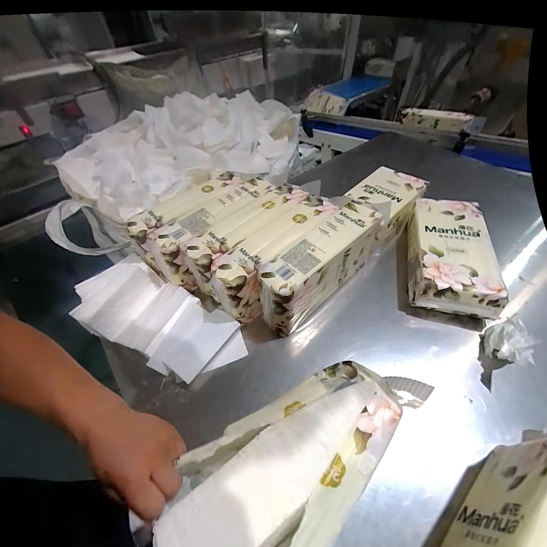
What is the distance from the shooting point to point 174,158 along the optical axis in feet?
3.150

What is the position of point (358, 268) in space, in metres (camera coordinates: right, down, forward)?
(0.216, -0.012, 0.659)

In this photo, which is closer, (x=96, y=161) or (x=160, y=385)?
(x=160, y=385)

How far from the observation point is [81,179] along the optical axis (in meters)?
1.082

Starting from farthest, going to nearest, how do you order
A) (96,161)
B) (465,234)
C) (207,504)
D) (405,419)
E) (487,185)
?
1. (96,161)
2. (487,185)
3. (465,234)
4. (405,419)
5. (207,504)

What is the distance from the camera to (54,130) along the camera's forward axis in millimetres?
1363

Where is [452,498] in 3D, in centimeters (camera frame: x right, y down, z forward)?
(27.4, 34.5, 39.5)

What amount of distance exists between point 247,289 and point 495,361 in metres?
0.509

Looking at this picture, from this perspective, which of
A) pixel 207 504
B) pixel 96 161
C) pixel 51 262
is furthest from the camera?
pixel 51 262

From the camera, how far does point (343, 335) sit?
0.577 metres

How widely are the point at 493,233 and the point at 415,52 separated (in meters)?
1.212

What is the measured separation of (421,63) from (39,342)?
2106 mm

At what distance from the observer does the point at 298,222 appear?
582 mm

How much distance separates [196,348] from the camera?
53.3 centimetres

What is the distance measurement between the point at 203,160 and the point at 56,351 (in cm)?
78.0

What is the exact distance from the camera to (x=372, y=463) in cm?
28.8

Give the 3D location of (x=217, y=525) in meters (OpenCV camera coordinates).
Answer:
(-0.060, 0.269, 0.274)

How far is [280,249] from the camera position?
0.531 metres

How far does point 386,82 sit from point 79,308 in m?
1.928

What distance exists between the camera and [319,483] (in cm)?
28.4

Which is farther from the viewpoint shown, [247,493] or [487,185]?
[487,185]

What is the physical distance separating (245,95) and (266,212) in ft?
2.839
